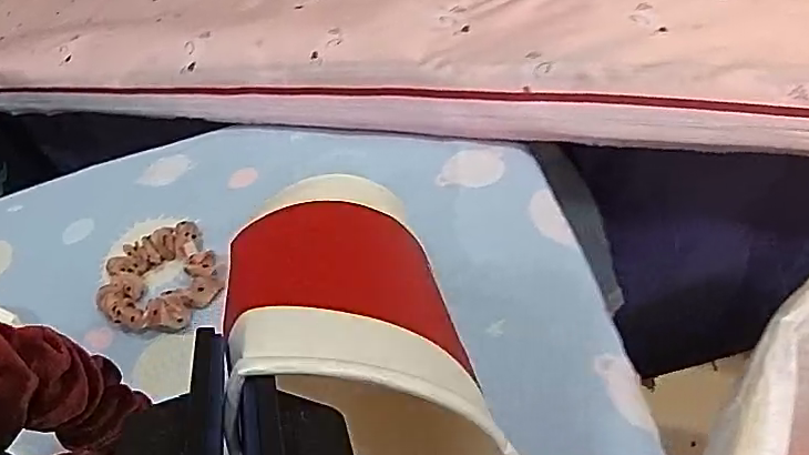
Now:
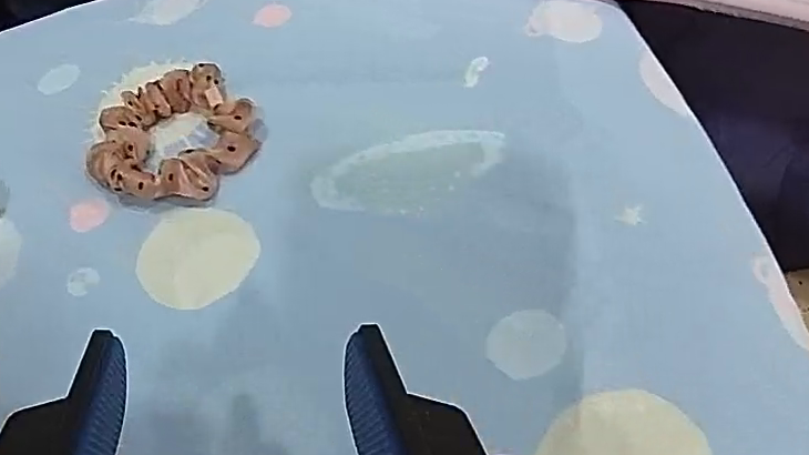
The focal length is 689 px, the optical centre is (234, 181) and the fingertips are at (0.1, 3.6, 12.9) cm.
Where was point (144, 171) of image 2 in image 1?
[136, 307]
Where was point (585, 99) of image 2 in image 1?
[475, 236]
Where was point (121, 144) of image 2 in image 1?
[121, 286]
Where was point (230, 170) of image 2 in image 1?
[200, 305]
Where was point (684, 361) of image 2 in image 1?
[528, 441]
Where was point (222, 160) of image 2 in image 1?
[193, 298]
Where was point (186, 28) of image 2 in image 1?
[176, 188]
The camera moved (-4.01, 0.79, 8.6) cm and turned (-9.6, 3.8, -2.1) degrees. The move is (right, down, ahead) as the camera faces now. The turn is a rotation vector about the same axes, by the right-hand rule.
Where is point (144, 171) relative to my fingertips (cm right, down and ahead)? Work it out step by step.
Same point in image 1: (136, 307)
Lens distortion: small
Without the rotation = (136, 307) rotated by (9.6, -3.8, 2.1) degrees = (88, 186)
Shift in x = 88 - 144 = -56 px
Pixels from centre = 88 - 234 = -146 px
Depth = (focal length × move right - pixels from centre × move ahead) / shift = (689 × (-4.01) - (-146) × 8.6) / (-56) = (-2762.89 - (-1255.6)) / (-56) = -1507.29 / (-56) = 26.9 cm
Right of the camera = (x - centre x) × depth / focal length = (144 - 234) × 26.9 / 689 = -3.5 cm
Down from the camera = (y - centre y) × depth / focal length = (171 - 181) × 26.9 / 689 = -0.4 cm
Offset = (right, down, depth) - fingertips = (-3.5, -0.4, 26.9) - (0.1, 3.6, 12.9) = (-3.6, -4.0, 14.0) cm
Would closing now pinch that exact spot? no
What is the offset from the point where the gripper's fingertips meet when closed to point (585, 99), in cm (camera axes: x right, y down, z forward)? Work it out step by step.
Same point in image 1: (475, 236)
Lens distortion: too large to triangulate
Estimated depth ≈ 24.2 cm
Right of the camera ≈ 13.7 cm
Down from the camera ≈ -3.2 cm
Offset = (right, down, depth) - fingertips = (13.7, -3.2, 24.2) - (0.1, 3.6, 12.9) = (13.6, -6.8, 11.3) cm
Would closing now pinch that exact spot? no
